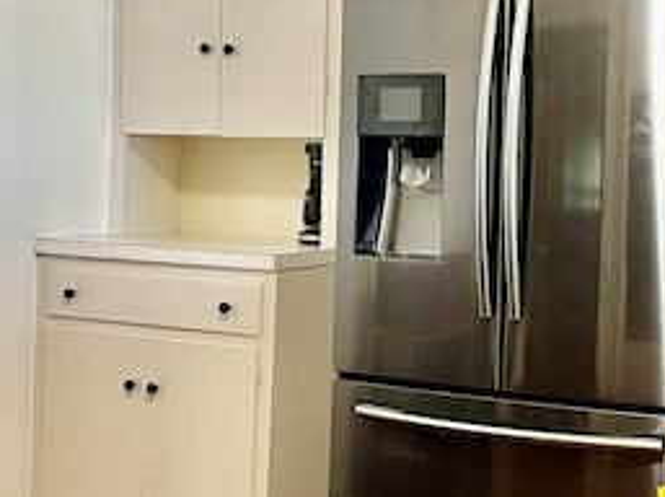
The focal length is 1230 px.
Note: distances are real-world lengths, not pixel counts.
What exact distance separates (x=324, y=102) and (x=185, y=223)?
2.77 ft

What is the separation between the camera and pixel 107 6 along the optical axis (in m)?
3.81

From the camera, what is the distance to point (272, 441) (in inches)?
128

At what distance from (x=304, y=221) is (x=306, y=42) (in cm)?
54

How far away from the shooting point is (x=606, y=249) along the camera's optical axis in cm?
246

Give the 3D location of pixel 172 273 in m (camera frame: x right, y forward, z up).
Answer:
(-0.42, 3.37, -0.06)

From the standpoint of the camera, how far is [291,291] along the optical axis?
10.7 feet

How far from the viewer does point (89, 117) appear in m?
3.78

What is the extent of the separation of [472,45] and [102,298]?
1.40m

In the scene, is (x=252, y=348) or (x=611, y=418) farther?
(x=252, y=348)

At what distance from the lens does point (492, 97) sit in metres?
2.54

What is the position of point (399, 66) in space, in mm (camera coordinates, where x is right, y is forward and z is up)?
(150, 2722, 404)

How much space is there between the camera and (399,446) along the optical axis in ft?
8.98

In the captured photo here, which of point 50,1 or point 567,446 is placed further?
point 50,1

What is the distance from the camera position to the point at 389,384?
2.75 metres

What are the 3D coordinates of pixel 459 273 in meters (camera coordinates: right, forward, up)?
(0.27, 2.62, -0.05)

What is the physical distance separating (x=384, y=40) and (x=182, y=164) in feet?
4.79

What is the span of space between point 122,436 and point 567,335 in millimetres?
1466

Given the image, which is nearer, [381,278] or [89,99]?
[381,278]

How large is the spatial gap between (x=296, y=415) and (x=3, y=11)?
1355 millimetres

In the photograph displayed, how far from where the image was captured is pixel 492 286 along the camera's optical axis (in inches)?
101
